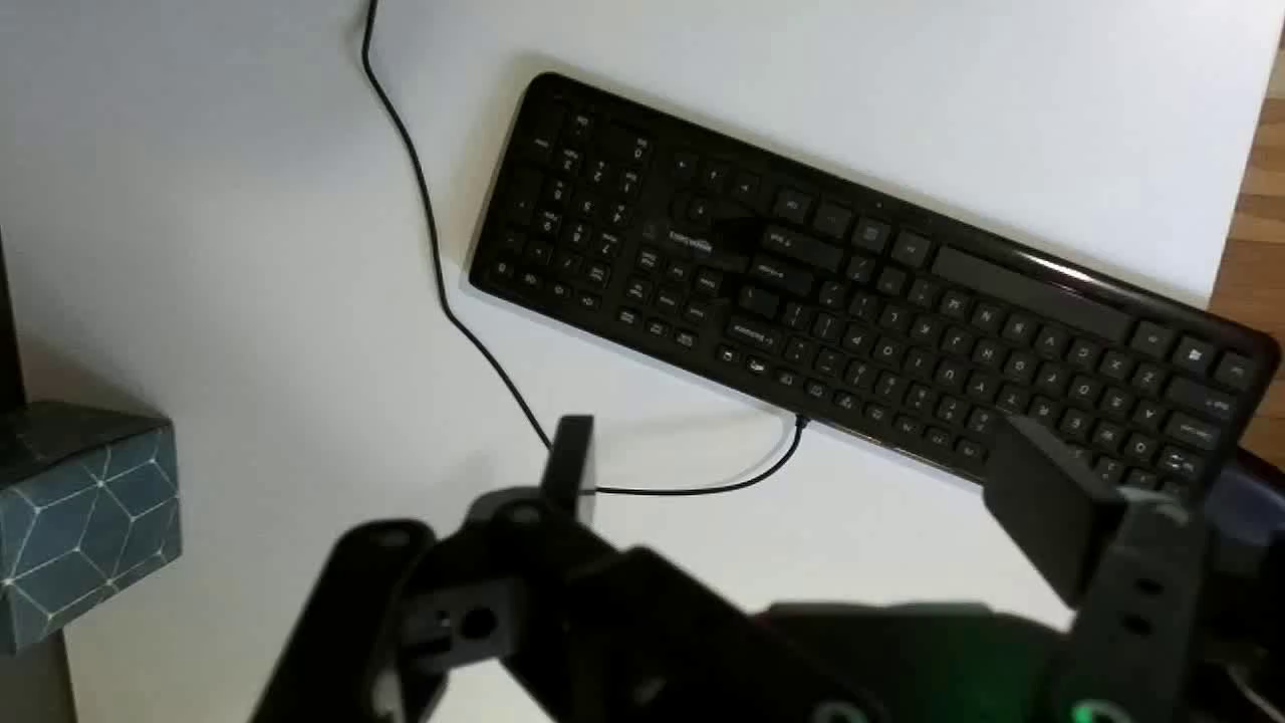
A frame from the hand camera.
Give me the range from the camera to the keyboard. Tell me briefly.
About 42.9 centimetres from the camera.

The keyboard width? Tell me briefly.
The keyboard: about 13.7 centimetres.

